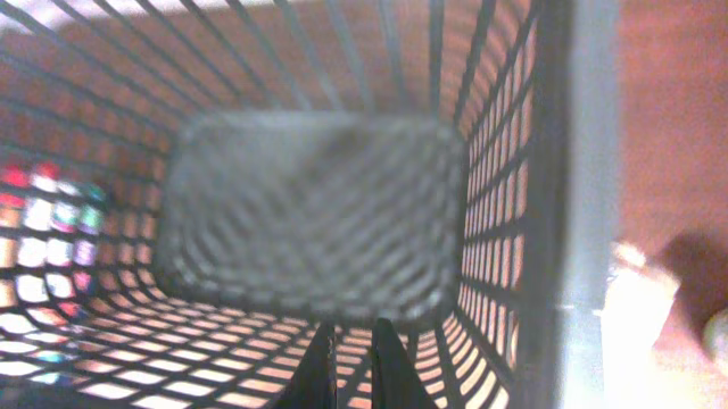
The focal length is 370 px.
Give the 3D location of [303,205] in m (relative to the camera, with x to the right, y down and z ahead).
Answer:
(-0.066, 0.002, 0.425)

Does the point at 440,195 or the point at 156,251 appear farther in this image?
the point at 156,251

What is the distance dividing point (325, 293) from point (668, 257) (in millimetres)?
348

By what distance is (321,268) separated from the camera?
1.349ft

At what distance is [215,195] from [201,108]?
11.0 centimetres

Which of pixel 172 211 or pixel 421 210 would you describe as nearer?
pixel 421 210

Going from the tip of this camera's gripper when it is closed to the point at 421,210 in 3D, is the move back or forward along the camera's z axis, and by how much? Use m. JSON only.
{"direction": "forward", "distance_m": 0.300}

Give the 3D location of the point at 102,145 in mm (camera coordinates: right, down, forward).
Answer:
(-287, -64, 408)

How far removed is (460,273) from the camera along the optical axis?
37.4cm

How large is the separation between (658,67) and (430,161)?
0.26 m

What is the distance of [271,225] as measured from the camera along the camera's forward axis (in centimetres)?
42.9

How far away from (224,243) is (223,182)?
7.5cm

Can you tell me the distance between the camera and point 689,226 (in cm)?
36.0

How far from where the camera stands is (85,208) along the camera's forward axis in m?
0.40

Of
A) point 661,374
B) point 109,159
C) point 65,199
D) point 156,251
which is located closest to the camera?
point 661,374

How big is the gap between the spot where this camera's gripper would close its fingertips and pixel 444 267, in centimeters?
30.2

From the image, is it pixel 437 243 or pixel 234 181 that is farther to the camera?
pixel 234 181

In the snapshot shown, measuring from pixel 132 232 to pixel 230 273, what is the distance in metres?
0.13

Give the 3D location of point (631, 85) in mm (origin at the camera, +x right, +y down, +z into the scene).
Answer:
(290, -126, 390)

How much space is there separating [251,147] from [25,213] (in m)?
0.22

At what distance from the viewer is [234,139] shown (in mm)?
455

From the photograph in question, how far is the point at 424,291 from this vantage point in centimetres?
38.4

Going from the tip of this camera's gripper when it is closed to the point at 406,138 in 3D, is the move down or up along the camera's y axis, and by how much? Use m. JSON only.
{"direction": "up", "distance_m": 0.107}

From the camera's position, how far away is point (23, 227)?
1.113ft

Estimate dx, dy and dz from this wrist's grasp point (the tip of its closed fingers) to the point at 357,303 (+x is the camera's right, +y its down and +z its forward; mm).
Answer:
(-3, 74, 304)

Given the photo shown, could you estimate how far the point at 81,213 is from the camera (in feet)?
1.29

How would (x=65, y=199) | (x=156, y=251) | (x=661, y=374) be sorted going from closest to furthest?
(x=661, y=374), (x=65, y=199), (x=156, y=251)
